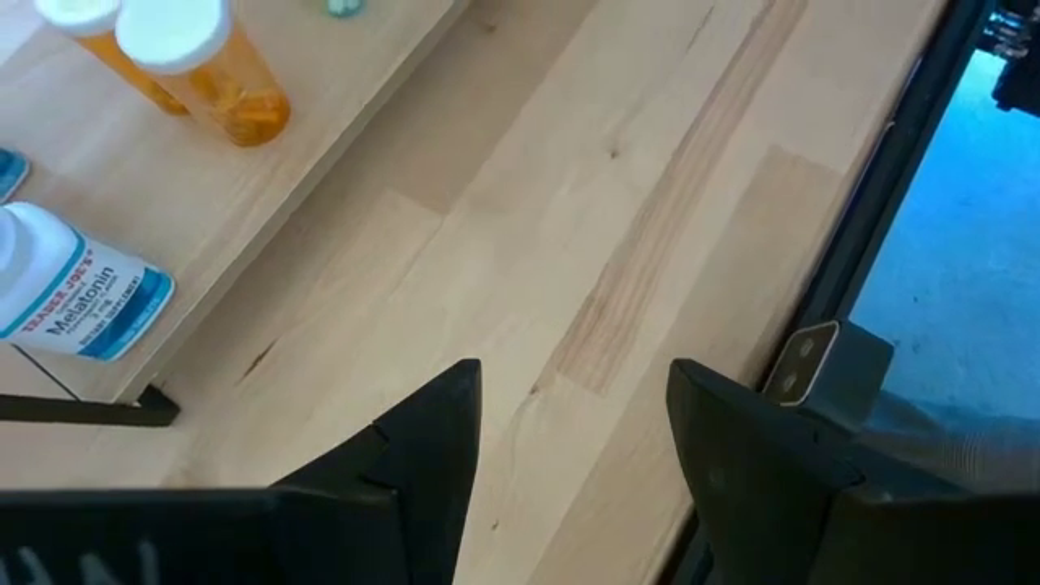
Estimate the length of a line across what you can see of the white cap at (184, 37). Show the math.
True size: about 4.5 cm
Edge pixels: (116, 37), (228, 37)
Apparent size = 228 - 116 = 112 px
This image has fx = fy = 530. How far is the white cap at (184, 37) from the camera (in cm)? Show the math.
Distance from the camera = focal length * true size / apparent size = 530 * 4.5 / 112 = 21.3 cm
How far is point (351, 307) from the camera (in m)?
0.29
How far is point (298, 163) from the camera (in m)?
0.27
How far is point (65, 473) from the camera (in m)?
0.28
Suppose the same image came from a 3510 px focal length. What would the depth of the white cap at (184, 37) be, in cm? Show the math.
Distance from the camera = focal length * true size / apparent size = 3510 * 4.5 / 112 = 141.0 cm
